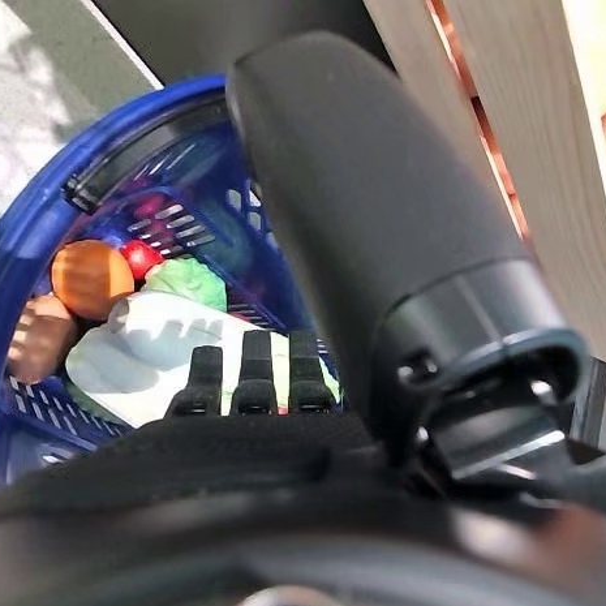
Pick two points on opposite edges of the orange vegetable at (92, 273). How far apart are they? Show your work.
Physical size: about 6.1 cm
Endpoints: (64, 302), (117, 250)
Apparent size = sqrt((117 - 64)^2 + (302 - 250)^2) = 74 px
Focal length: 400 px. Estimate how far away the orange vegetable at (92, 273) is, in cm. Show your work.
Distance from the camera = focal length * physical size / apparent size = 400 * 6.1 / 74 = 33.0 cm
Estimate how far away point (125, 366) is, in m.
0.295
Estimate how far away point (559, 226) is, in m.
0.200
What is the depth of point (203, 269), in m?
0.374
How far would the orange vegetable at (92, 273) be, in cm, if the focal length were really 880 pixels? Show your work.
Distance from the camera = focal length * physical size / apparent size = 880 * 6.1 / 74 = 72.5 cm
